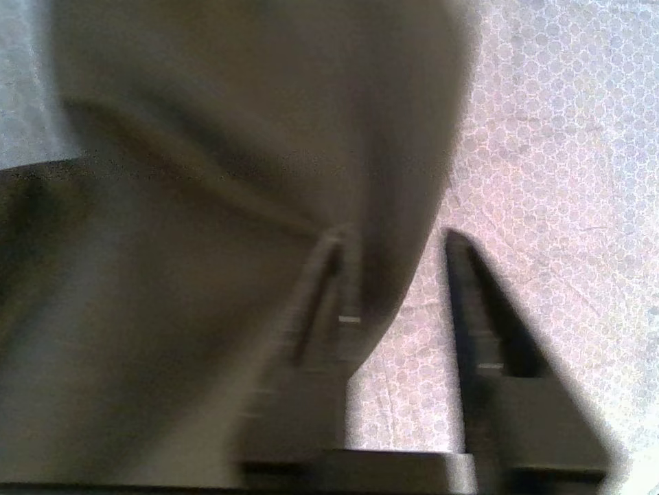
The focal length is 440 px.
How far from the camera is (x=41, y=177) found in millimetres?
168

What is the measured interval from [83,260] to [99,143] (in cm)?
4.6

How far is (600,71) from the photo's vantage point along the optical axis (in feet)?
0.79

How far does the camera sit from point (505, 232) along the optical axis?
0.827 feet

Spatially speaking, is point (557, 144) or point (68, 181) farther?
point (557, 144)

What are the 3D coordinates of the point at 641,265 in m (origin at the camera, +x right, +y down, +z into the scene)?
(0.211, 0.012, 0.281)

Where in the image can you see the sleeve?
[228,172]

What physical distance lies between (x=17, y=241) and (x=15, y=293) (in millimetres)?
21

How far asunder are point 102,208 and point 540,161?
224mm

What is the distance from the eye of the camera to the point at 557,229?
26.0 centimetres

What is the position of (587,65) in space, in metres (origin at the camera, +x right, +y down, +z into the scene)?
(0.146, -0.103, 0.238)

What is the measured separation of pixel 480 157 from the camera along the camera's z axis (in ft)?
0.78

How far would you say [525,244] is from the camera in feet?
0.84

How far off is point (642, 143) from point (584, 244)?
73mm

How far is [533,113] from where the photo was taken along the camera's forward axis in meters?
0.24

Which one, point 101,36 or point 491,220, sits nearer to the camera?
point 101,36

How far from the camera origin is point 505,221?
9.86 inches
